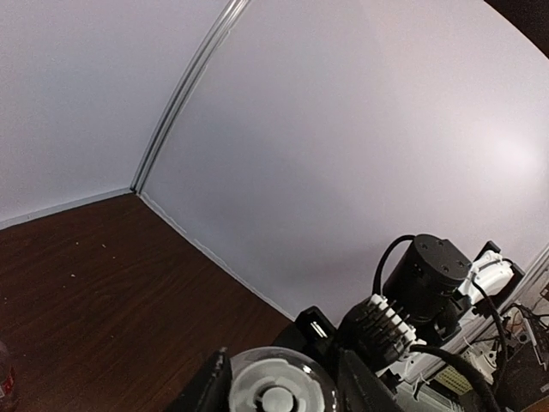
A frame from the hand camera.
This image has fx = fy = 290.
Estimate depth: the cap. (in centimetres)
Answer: 8.3 cm
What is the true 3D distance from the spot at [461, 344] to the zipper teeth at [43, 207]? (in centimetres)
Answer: not in frame
